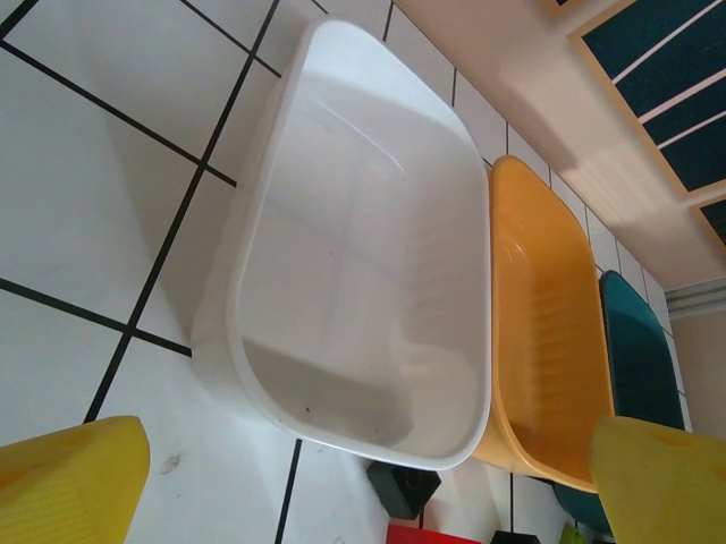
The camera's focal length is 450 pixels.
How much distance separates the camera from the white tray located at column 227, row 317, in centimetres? approx. 16.0 centimetres
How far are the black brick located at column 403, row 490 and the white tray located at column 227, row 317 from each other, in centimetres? approx. 15.0 centimetres
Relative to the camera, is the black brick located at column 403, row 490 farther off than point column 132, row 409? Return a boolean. true
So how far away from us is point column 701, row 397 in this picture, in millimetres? approx. 748 millimetres
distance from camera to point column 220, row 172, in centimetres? approx. 25.4 centimetres
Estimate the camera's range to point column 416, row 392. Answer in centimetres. approx. 28.1 centimetres
